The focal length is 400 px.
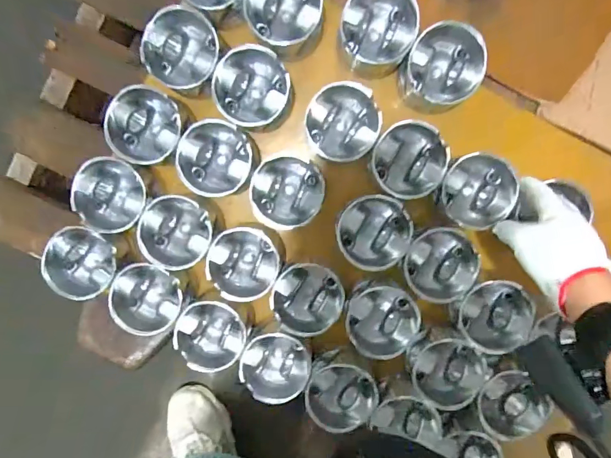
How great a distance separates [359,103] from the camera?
484 mm

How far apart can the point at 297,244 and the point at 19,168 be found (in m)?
0.403

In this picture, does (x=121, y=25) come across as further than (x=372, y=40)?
Yes

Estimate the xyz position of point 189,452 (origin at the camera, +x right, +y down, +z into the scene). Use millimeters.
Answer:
(-188, 362, 650)

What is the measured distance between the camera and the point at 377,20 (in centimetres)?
47.0

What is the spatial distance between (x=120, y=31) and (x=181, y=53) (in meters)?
0.145

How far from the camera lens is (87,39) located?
21.09 inches

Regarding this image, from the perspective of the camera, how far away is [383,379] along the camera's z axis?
543 millimetres

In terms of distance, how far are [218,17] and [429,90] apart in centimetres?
26.5

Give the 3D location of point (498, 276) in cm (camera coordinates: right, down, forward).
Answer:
(25.0, 6.1, 52.0)

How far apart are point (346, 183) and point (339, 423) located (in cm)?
30.4

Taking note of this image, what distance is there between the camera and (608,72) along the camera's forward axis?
497mm

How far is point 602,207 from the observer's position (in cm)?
52.8

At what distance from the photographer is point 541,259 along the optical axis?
0.375m

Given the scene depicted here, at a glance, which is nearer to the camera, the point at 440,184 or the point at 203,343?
the point at 440,184

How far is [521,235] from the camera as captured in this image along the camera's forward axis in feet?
1.242

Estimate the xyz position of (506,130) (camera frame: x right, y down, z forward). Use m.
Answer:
(0.266, -0.130, 0.532)

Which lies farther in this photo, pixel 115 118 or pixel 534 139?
pixel 534 139

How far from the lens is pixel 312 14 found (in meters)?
0.441

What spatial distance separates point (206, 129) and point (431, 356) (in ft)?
1.274

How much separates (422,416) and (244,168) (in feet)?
1.248
